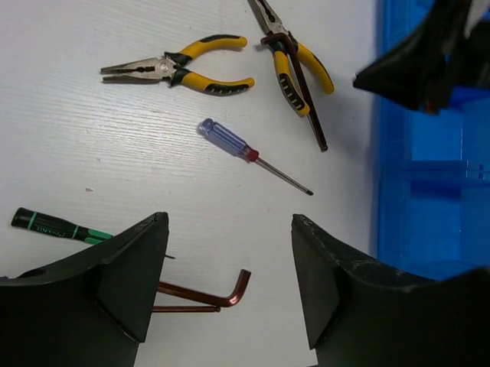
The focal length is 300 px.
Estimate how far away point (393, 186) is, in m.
0.409
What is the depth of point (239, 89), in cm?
34.1
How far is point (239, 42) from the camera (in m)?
0.339
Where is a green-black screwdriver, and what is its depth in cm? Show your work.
Pixel: (27, 219)
Endpoints: (60, 237), (64, 219)
Size in the image = √((64 - 60)² + (237 - 219)²) = 18 px
Real size ≈ 1.6 cm
Distance from the camera = focal length · real size / size in the image = 300 · 1.6 / 18 = 26.7 cm
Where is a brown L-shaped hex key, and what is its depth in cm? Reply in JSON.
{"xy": [217, 302], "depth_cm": 33.3}
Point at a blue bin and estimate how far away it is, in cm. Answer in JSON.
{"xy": [429, 231], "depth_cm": 49.5}
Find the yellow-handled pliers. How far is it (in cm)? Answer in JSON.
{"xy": [167, 68], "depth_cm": 30.7}
